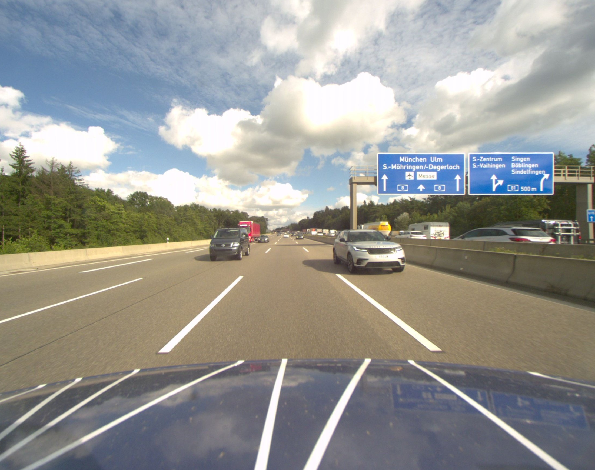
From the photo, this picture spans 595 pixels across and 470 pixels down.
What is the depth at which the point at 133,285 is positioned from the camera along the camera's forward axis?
26.8ft

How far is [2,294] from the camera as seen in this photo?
282 inches

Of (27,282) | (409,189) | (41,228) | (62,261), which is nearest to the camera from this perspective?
(27,282)

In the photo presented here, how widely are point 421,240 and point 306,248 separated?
1206cm

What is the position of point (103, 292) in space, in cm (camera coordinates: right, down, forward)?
(-607, 178, 738)

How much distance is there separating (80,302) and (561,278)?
1170cm

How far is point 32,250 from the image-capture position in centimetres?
3163

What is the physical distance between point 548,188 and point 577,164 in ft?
36.1

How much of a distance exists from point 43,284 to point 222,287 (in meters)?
7.18

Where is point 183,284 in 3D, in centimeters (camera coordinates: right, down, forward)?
(-398, 171, 833)

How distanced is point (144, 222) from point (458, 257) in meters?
78.0

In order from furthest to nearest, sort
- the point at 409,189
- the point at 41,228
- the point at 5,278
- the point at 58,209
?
the point at 58,209, the point at 41,228, the point at 409,189, the point at 5,278

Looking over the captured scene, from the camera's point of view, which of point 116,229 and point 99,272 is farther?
point 116,229

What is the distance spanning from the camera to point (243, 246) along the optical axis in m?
15.3

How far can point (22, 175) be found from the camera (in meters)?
44.7

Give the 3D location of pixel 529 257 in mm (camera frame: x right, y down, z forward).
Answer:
(7143, 686, 7977)

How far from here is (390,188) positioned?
84.4 feet

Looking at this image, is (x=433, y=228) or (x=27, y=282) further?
(x=433, y=228)

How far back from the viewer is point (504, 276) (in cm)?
732

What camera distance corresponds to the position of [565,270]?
583cm

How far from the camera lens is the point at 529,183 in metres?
26.4

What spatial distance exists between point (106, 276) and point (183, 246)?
20.4 meters

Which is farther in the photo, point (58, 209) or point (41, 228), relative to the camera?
point (58, 209)
